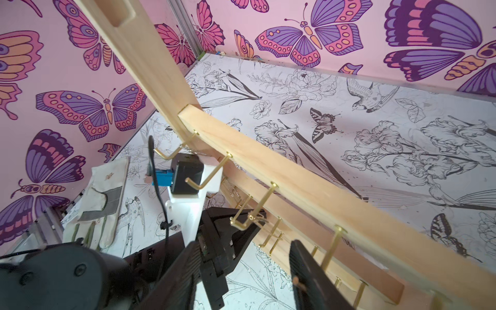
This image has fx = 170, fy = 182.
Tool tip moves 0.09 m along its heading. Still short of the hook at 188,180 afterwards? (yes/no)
No
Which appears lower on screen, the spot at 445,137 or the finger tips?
The finger tips
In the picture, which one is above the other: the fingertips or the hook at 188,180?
The hook at 188,180
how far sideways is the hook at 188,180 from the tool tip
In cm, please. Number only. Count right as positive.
-5.2
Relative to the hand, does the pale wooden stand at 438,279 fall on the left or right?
right
